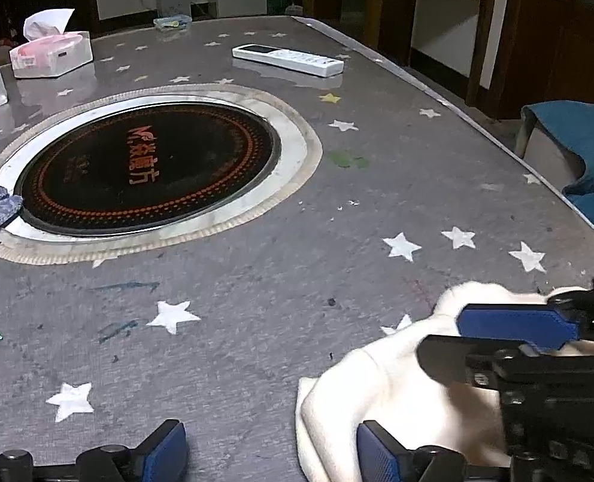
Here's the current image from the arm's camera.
Operator: Depth to the surface at (x=173, y=169), please.
Robot: 34.8 cm
Operator: Let me check the distance from the surface at (x=281, y=339) to the surface at (x=544, y=81).
Robot: 251.6 cm
Operator: Tell me which of the cream garment at (x=365, y=398) and the surface at (x=420, y=148) is more distant from the lens.
Robot: The surface at (x=420, y=148)
